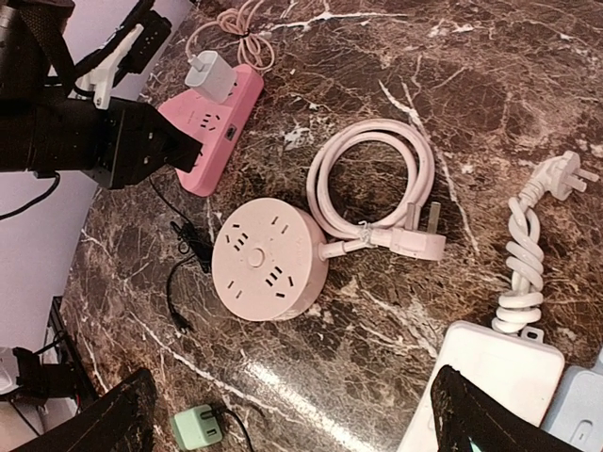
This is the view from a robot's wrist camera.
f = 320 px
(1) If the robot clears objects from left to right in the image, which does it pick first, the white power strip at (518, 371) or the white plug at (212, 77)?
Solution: the white plug
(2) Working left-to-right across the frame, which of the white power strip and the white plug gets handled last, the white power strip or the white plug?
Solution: the white power strip
